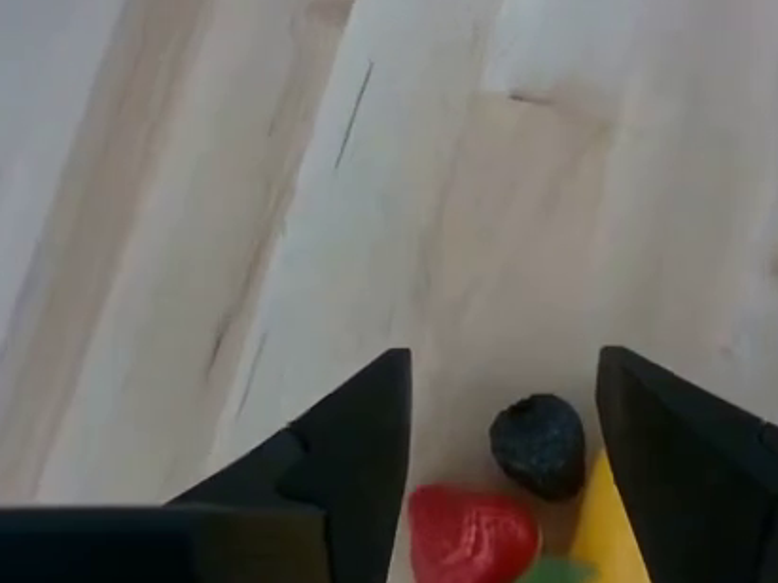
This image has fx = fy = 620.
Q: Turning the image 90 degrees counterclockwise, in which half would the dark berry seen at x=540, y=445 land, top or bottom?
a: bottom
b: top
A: b
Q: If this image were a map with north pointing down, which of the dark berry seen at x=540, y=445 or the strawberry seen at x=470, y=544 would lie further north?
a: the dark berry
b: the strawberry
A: b
